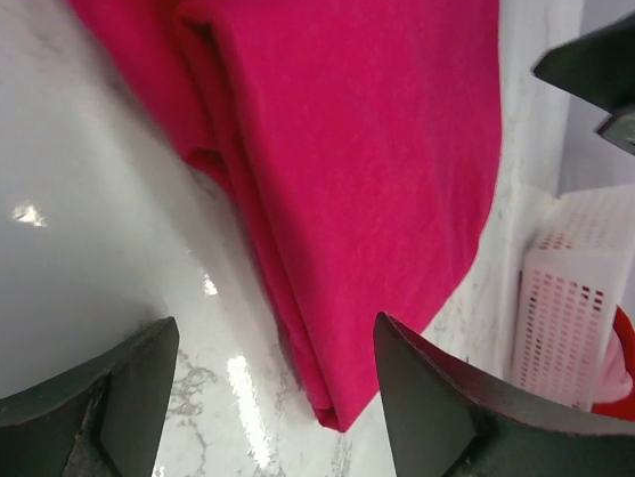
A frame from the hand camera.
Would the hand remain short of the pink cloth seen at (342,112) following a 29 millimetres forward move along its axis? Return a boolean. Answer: True
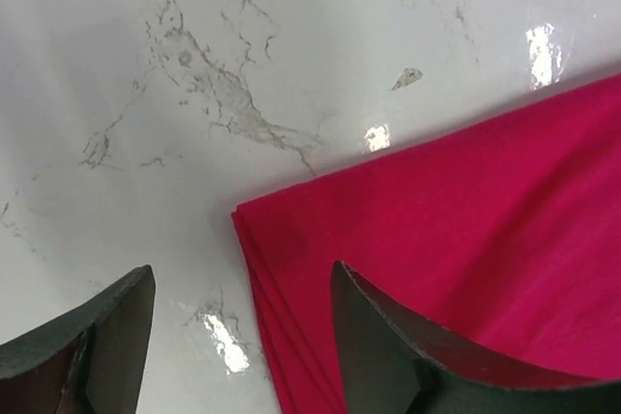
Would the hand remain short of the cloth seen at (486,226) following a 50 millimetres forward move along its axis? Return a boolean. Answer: False
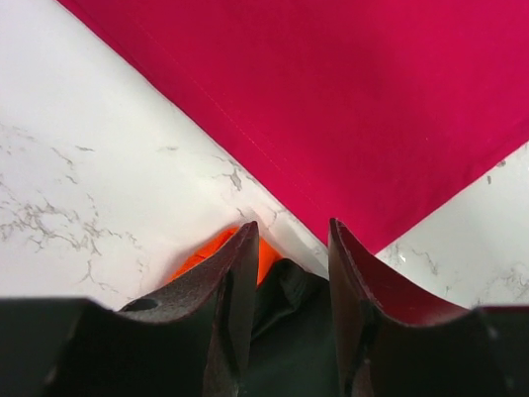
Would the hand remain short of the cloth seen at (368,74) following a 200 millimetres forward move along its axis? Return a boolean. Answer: False
